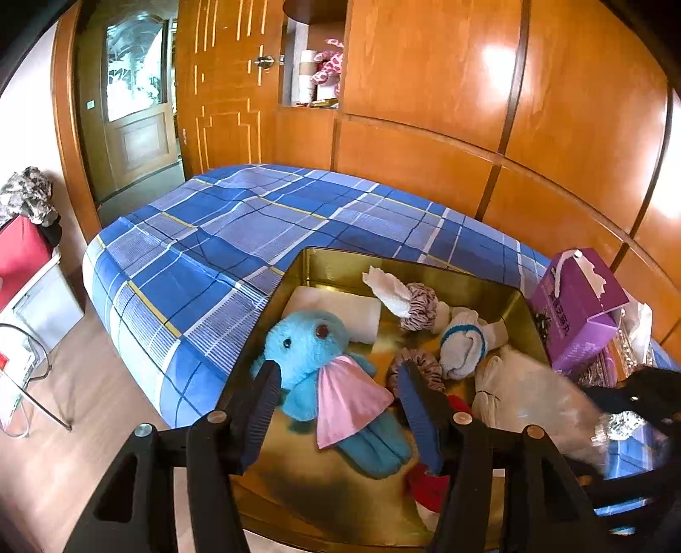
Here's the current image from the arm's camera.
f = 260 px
* **range to pixel (340, 456):** 18.3 cm
* **range to pixel (493, 167):** 43.1 cm
* **range to pixel (518, 395):** 18.1 cm
